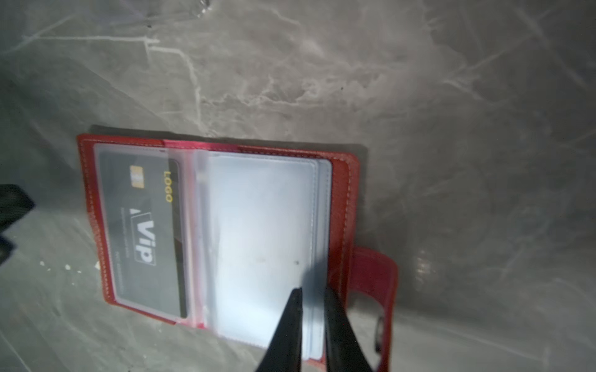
<question>Along the camera axes (x right, y down, z forward), how far is the black Vip card from the camera in each direction? Give signed values in cm.</question>
<answer>(-9.4, 0.0, 11.4)</answer>
